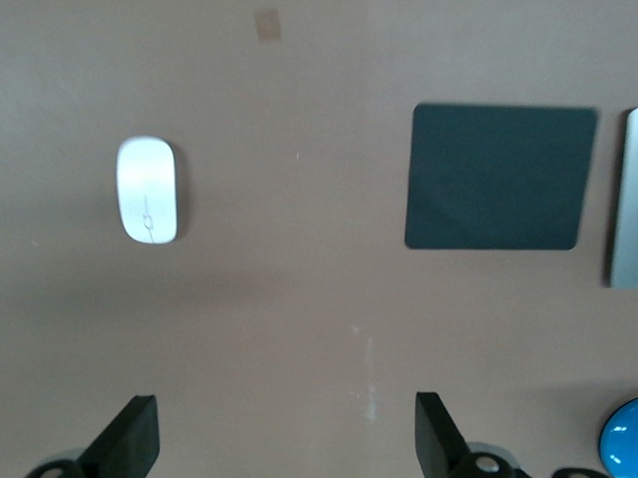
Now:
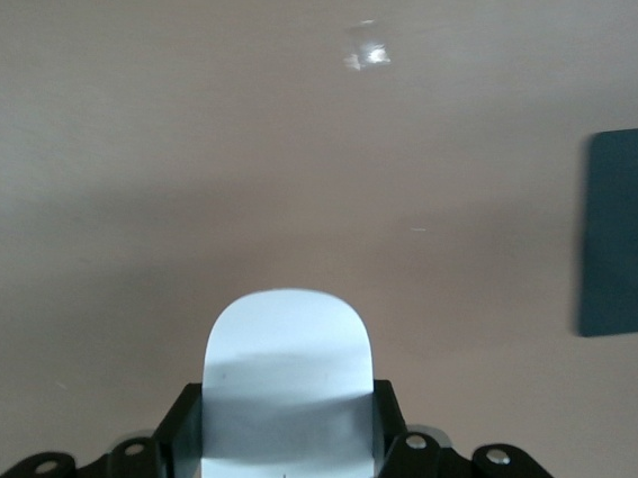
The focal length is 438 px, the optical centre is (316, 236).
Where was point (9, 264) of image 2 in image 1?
[6, 145]
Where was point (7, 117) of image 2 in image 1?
[18, 39]
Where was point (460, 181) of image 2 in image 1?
[327, 124]
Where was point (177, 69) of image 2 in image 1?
[140, 22]
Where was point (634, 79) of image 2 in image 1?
[445, 69]
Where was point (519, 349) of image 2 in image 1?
[364, 252]
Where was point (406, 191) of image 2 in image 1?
[290, 127]
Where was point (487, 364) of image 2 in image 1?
[341, 261]
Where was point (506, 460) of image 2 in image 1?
on the gripper
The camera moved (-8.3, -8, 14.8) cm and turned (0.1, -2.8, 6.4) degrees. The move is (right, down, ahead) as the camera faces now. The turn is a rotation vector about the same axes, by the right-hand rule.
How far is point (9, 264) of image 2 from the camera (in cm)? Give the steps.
Match in image 1: (6, 145)
Lens distortion: small
Without the rotation = (6, 145) rotated by (-0.1, 2.8, -6.4) degrees = (29, 182)
Shift in y = 182 - 264 = -82 px
Pixels from centre = 182 - 236 = -54 px
Depth = (focal length * move down - pixels from centre * move ahead) / shift = (438 * (-8) - (-54) * 14.8) / (-82) = (-3504 - (-799.2)) / (-82) = -2704.8 / (-82) = 33.0 cm
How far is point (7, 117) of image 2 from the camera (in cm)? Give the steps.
Match in image 1: (18, 39)
Lens distortion: small
Without the rotation = (18, 39) rotated by (-0.1, 2.8, -6.4) degrees = (29, 78)
Shift in y = 78 - 117 = -39 px
Pixels from centre = 78 - 236 = -158 px
Depth = (focal length * move down - pixels from centre * move ahead) / shift = (438 * (-8) - (-158) * 14.8) / (-39) = (-3504 - (-2338.4)) / (-39) = -1165.6 / (-39) = 29.9 cm
